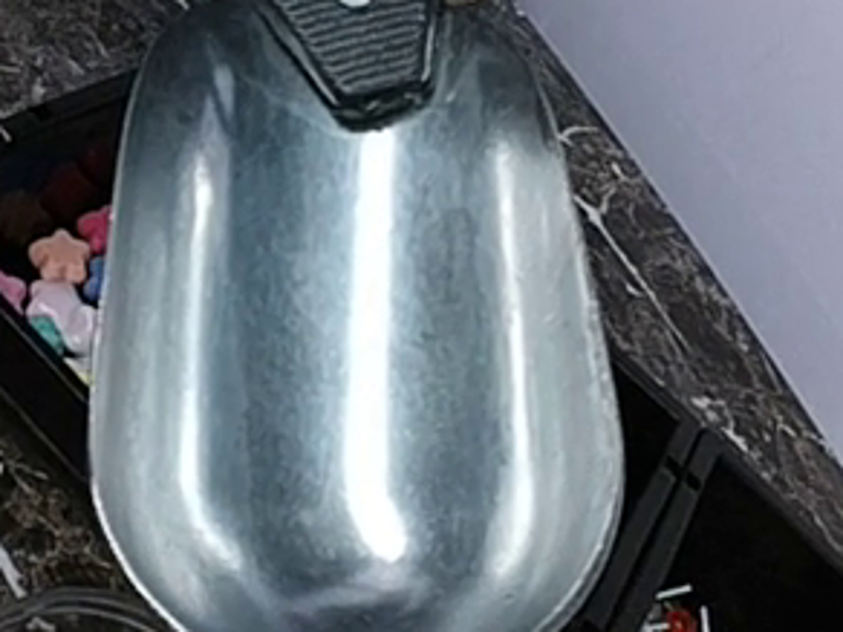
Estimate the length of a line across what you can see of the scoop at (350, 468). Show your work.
Actual size ≈ 6.0 cm
Edges: (92, 446), (618, 492)
Size in pixels = √((618 − 92)² + (492 − 446)²) = 528 px
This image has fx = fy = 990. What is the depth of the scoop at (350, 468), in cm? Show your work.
Depth = focal length × actual size / size in pixels = 990 × 6.0 / 528 = 11.2 cm
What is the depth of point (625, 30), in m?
0.707
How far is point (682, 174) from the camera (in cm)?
67.6
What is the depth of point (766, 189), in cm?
62.5
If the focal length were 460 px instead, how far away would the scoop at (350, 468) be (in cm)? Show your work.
Depth = focal length × actual size / size in pixels = 460 × 6.0 / 528 = 5.2 cm
